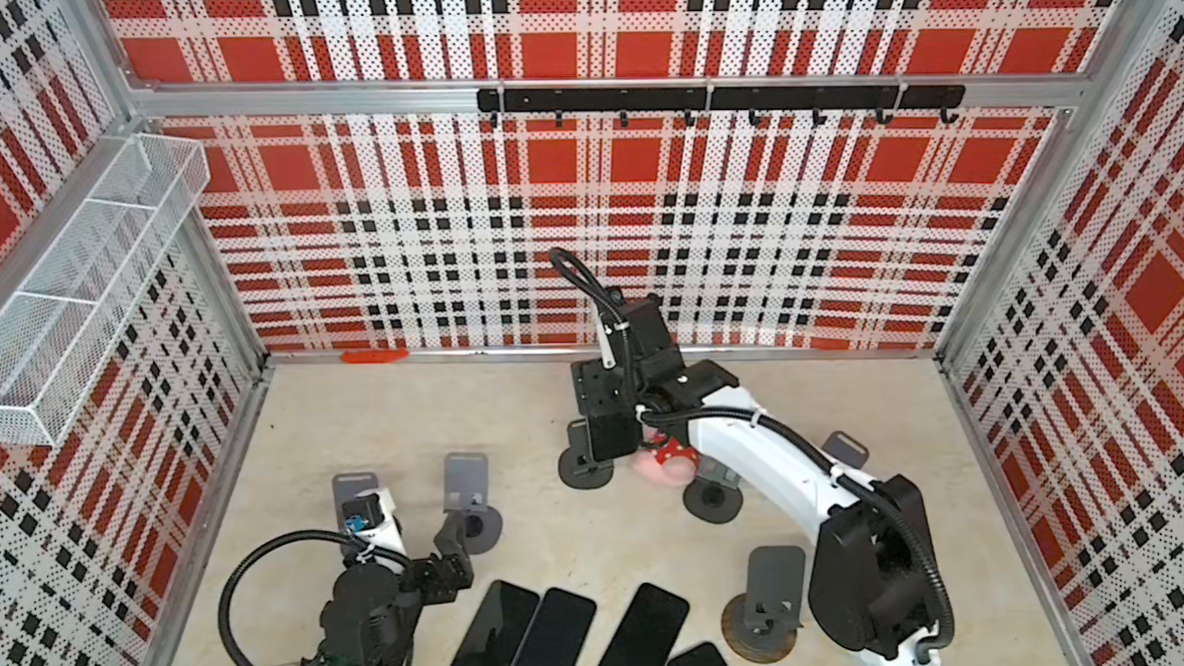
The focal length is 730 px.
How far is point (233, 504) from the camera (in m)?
1.062
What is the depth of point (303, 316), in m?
1.225
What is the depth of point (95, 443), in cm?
87.1
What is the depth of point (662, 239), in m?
1.129
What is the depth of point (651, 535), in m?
1.022
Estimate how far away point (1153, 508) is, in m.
0.844
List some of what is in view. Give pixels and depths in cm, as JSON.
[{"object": "white wire basket", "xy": [23, 378], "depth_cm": 69.5}, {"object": "black hook rail", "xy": [556, 101], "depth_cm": 89.4}]
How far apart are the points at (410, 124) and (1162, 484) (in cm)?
100.1
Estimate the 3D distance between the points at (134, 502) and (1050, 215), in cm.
129.3
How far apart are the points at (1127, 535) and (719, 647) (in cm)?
50.6
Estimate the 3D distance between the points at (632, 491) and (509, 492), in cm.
17.7
